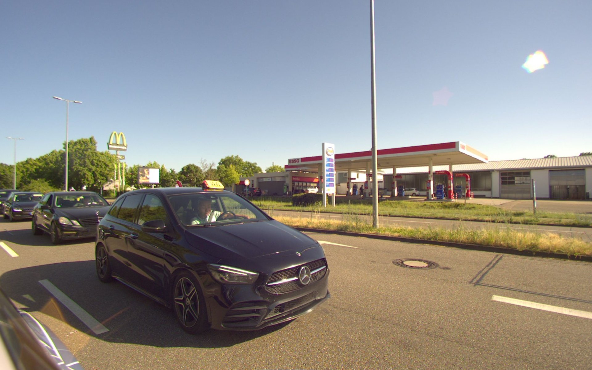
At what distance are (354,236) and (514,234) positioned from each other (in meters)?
4.00

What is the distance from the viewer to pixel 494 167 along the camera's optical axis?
50.2m

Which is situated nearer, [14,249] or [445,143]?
[14,249]

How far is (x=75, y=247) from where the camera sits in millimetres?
8265

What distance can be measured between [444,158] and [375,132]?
31.9 meters

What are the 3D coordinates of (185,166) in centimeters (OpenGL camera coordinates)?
(-2518, 405, -7336)

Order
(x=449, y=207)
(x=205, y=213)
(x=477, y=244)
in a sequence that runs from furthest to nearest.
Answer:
(x=449, y=207) > (x=477, y=244) > (x=205, y=213)

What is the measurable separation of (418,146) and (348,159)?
868 cm

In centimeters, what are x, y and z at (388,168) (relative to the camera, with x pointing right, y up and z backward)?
(1641, 253, -5185)

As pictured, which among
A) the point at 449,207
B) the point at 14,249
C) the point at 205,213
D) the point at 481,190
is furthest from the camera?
the point at 481,190

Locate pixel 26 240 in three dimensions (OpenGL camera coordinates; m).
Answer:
(-8.18, -1.71, -9.51)

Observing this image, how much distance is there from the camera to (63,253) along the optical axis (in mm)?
7376

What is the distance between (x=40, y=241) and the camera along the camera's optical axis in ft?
30.3

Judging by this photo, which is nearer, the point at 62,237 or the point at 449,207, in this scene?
the point at 62,237

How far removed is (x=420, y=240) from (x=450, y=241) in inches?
28.0

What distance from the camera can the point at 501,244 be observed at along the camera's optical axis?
285 inches

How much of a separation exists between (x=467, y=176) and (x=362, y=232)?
38026 mm

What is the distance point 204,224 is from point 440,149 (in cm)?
3198

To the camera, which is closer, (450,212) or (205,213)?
(205,213)

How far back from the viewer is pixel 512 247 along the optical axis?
276 inches

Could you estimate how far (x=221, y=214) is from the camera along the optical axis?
212 inches

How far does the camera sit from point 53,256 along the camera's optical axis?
7.08 m

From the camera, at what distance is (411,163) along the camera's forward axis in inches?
1732
